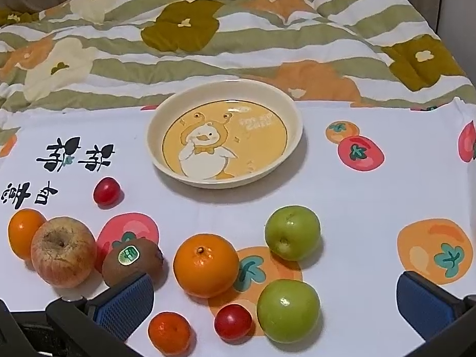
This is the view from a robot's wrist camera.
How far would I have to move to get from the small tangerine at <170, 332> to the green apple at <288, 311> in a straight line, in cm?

10.2 centimeters.

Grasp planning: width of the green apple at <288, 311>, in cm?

5.4 centimeters.

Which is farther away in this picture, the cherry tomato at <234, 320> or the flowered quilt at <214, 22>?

The flowered quilt.

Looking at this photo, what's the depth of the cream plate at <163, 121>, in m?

0.494 meters.

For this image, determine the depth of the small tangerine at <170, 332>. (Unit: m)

0.301 meters.

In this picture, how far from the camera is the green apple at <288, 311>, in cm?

30.1 centimeters.

